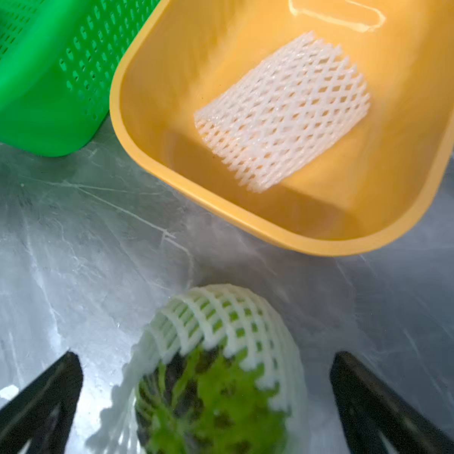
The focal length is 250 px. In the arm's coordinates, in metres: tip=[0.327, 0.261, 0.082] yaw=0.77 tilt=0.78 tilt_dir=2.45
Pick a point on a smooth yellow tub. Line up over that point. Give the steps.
Smooth yellow tub: at (315, 243)
Spot straight below the gripper: (212, 343)
Gap right in the picture ≈ 0.048 m
Gap up in the picture ≈ 0.044 m
Picture right, in the arm's axes = (cos(yaw), sin(yaw)) = (cos(0.77), sin(0.77)) = (0.718, 0.696)
Picture up, in the arm's axes = (-sin(yaw), cos(yaw)) = (-0.696, 0.718)
Move = gap right × picture right + gap up × picture up = 0.048 × (0.718, 0.696) + 0.044 × (-0.696, 0.718) = (0.004, 0.065) m
Target = tip + move = (0.327, 0.261) + (0.004, 0.065) = (0.331, 0.326) m
Distance to move = √(0.004² + 0.065²) = 0.065 m
Lined up before moving (within 0.02 m)? 0.065 ≥ 0.02, so no
